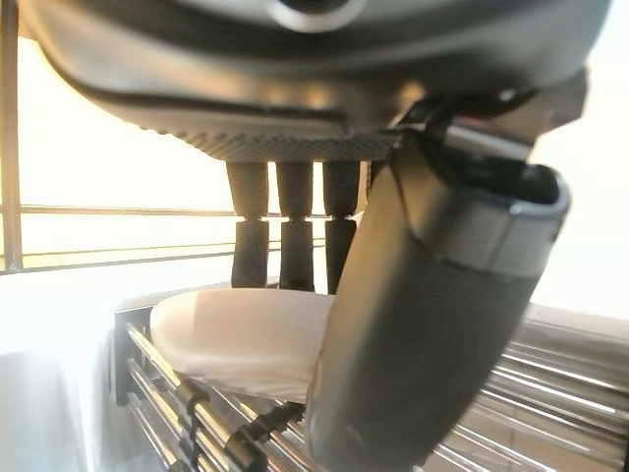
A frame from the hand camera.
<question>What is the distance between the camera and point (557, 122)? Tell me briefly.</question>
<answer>From the lens, point (557, 122) is about 53 millimeters away.</answer>
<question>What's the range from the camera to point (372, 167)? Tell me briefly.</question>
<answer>Seen from the camera, point (372, 167) lies at a depth of 90 millimeters.</answer>
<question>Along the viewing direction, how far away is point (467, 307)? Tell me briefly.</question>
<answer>From where the picture was taken, point (467, 307) is about 56 millimeters away.</answer>
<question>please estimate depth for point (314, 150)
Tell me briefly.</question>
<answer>The camera is separated from point (314, 150) by 93 millimeters.</answer>
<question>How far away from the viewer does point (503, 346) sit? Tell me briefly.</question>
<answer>Point (503, 346) sits 64 millimeters from the camera.</answer>
